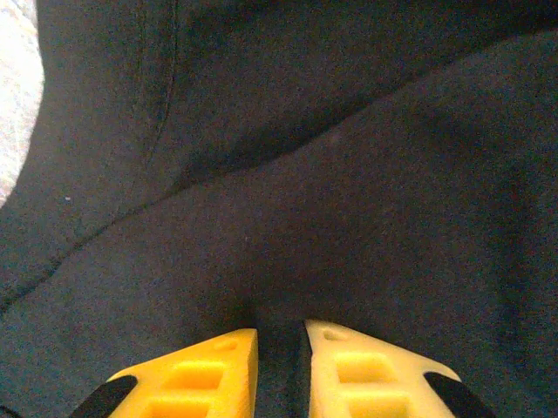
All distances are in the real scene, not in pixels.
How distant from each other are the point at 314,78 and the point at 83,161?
0.07 metres

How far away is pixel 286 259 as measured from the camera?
0.320 ft

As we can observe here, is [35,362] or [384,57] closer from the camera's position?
[384,57]

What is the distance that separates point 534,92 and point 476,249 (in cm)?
4.0

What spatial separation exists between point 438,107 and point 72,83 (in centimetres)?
10.2

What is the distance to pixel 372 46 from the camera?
0.284 ft

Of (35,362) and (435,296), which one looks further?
(35,362)

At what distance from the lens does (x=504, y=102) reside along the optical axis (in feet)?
0.27

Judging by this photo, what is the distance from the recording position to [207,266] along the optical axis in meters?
0.10

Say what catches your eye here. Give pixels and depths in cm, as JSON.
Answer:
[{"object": "black t-shirt", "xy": [306, 174], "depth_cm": 9.3}]

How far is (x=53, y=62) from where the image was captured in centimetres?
9.7

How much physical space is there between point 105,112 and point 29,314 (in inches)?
3.02

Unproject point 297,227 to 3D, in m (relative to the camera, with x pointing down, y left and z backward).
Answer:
(0.005, -0.006, -0.096)

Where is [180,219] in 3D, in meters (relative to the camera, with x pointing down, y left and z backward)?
(0.003, 0.028, -0.102)

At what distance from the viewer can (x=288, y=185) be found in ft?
0.31

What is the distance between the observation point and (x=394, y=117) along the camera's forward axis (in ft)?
0.29

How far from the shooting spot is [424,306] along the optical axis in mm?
93
